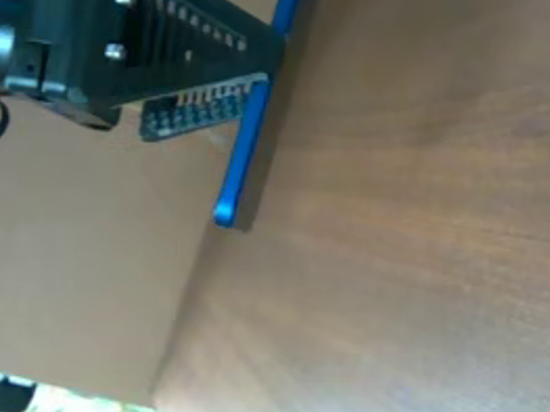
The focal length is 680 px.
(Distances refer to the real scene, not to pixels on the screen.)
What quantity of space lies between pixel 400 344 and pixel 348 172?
0.687 feet

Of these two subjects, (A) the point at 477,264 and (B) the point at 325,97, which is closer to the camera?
(A) the point at 477,264

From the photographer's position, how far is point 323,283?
602mm

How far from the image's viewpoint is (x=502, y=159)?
426 millimetres

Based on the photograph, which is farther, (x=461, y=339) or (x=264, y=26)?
(x=461, y=339)

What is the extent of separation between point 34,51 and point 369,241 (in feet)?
1.148

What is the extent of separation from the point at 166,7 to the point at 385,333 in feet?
1.009

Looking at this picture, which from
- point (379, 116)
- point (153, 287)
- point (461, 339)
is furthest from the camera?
point (153, 287)

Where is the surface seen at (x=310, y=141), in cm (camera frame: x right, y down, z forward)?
(4.1, -7.2, 75.1)

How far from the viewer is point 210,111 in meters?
0.343

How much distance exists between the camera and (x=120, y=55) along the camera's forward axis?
25.5cm

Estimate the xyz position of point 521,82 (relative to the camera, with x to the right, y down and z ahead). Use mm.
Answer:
(162, -81, 435)

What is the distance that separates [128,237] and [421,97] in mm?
556

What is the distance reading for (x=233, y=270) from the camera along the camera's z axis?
0.837 m

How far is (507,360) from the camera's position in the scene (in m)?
0.368

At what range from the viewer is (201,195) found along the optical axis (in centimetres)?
101.1

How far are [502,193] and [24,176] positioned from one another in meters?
0.709

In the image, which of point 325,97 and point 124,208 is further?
point 124,208

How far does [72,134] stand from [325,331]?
0.540m

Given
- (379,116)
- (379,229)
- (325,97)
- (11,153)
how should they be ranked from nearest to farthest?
(379,229) < (379,116) < (325,97) < (11,153)

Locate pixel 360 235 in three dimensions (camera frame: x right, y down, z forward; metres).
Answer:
(0.073, 0.024, 0.569)

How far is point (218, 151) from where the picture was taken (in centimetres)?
101.9

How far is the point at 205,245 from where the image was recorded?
0.994 m
